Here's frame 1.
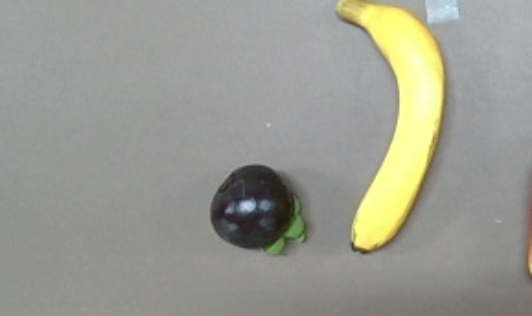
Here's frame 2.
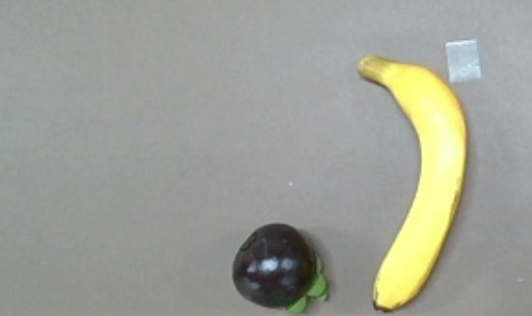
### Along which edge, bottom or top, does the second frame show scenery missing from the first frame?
top

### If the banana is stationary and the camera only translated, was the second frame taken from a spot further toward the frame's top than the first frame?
yes

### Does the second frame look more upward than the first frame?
yes

